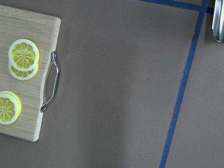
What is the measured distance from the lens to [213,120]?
1.099 ft

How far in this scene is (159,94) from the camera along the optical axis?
346 mm

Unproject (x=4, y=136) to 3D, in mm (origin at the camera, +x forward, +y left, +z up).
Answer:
(402, 220, -107)

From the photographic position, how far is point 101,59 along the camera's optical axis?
357 millimetres

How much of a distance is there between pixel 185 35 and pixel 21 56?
0.297m

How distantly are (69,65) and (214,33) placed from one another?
0.865 ft

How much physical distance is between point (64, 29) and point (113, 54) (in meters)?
0.104

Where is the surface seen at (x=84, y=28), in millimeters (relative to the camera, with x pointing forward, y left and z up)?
(357, 51, 103)

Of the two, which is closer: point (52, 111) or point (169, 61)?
point (169, 61)

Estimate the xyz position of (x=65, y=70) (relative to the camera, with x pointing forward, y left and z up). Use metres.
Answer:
(0.370, 0.088, 0.027)

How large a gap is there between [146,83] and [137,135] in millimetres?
100

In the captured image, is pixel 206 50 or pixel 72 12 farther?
pixel 72 12

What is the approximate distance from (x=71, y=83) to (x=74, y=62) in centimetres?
4.2

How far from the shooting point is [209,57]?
32.7cm

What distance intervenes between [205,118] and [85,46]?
25.7cm

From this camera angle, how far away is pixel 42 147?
15.40 inches

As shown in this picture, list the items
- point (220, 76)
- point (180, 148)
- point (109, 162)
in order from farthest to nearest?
point (109, 162), point (180, 148), point (220, 76)

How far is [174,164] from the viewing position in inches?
13.87

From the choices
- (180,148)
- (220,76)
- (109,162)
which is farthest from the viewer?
(109,162)

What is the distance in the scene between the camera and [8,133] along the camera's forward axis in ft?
1.261

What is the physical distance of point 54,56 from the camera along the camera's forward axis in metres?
0.363

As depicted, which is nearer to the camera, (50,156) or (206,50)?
(206,50)

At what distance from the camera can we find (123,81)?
354 millimetres
